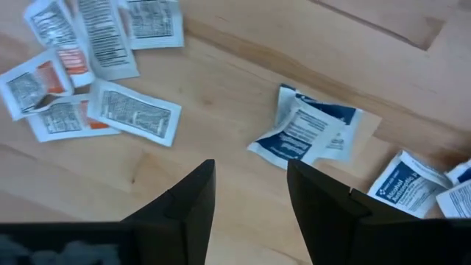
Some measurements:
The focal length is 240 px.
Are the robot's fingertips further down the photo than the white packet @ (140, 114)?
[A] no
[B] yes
B
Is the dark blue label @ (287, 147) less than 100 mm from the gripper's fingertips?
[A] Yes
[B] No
A
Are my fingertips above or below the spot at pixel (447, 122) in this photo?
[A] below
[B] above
A
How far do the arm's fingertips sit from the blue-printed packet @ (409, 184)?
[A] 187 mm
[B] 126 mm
B
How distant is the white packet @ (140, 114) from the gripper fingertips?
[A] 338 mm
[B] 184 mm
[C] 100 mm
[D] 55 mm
C
